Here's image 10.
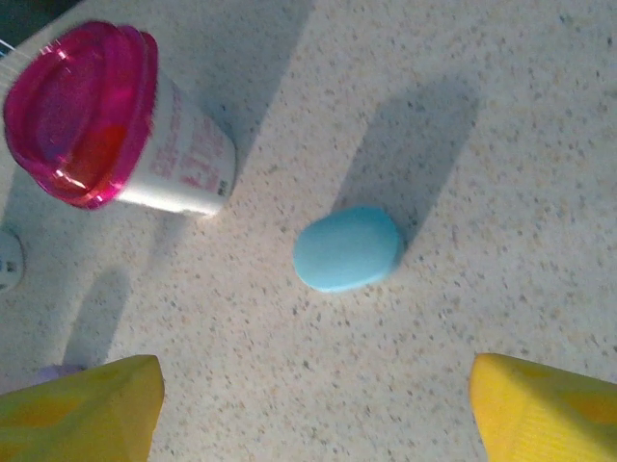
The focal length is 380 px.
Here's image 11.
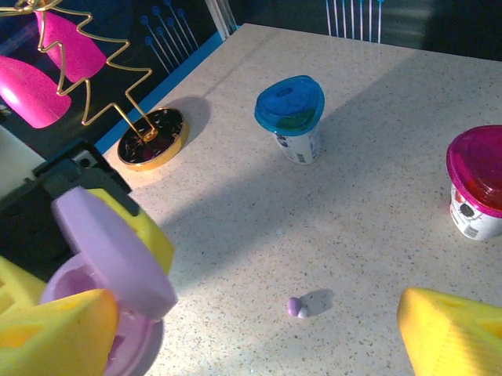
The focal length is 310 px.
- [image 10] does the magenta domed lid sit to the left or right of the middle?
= left
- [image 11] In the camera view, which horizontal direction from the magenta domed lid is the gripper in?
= left
